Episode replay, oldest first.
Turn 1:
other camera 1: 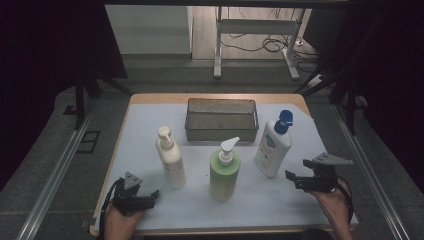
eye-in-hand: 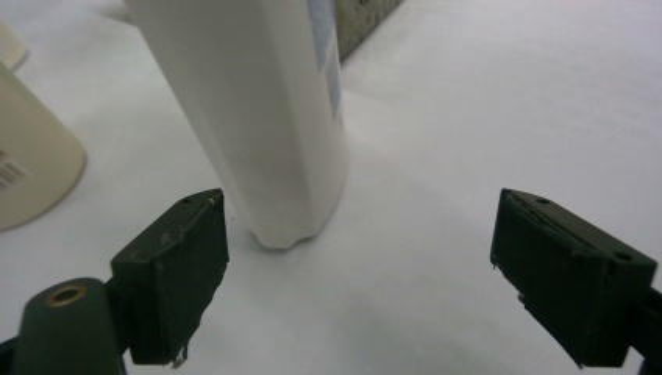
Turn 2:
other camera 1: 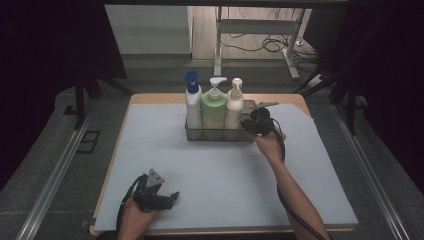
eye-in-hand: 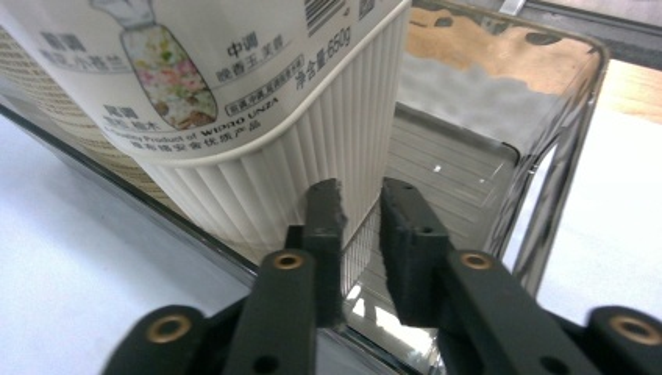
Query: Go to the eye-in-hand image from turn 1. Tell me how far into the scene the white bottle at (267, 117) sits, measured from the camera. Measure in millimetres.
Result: 117 millimeters
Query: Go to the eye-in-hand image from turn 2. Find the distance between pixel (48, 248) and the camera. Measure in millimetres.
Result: 191 millimeters
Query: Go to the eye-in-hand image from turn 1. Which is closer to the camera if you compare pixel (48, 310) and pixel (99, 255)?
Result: pixel (48, 310)
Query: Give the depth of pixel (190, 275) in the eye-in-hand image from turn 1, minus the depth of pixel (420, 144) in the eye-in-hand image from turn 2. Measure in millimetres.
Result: -137 millimeters
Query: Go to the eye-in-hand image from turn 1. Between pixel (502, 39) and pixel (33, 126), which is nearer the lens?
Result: pixel (33, 126)
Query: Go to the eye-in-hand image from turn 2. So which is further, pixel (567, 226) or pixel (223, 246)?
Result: pixel (567, 226)
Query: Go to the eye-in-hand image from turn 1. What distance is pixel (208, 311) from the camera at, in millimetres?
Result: 160 millimeters
